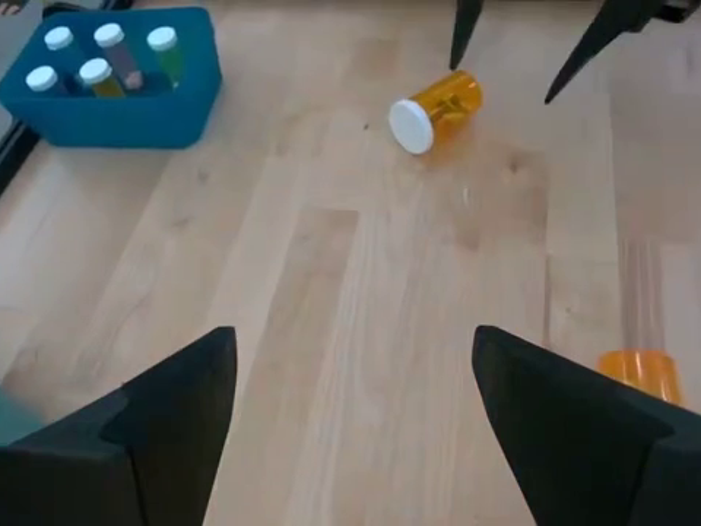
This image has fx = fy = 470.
> I'm about to grab the orange medicine bottle at <430, 116>. How wide is it in centimeters? A rough figure will do.
4
> Which sits further from the lens, the white cap at <162, 38> or the orange medicine bottle at <430, 116>?
white cap
> Estimate the actual length of the orange medicine bottle at <430, 116>. I need it in centimeters. A rough figure will do.
8
